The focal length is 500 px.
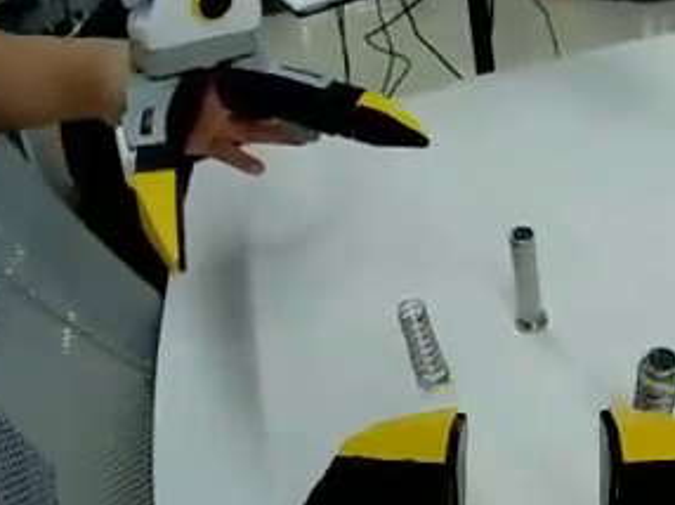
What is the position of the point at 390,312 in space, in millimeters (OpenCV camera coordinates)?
(29, 34, 280)

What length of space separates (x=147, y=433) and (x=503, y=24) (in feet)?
13.67

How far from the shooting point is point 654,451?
2.76 inches

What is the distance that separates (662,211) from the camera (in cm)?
26.8

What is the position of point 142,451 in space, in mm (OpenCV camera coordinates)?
(-125, 116, 268)

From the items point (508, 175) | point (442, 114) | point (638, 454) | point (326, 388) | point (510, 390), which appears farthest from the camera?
point (442, 114)

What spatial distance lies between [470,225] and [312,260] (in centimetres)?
11.0

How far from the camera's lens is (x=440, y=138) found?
0.45 meters

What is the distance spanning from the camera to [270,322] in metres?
0.31

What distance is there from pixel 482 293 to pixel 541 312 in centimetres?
4.0

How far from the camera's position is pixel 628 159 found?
12.90 inches

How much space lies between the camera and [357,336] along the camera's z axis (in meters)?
0.27

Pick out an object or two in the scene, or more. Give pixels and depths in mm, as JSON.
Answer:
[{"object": "sprung pin", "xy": [659, 383], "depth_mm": 131}]

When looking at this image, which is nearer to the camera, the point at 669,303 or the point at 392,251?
the point at 669,303

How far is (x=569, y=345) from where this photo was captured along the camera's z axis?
21.8cm

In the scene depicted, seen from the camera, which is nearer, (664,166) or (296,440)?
(296,440)

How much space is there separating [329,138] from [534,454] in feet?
1.32

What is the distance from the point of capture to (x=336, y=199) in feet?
1.33
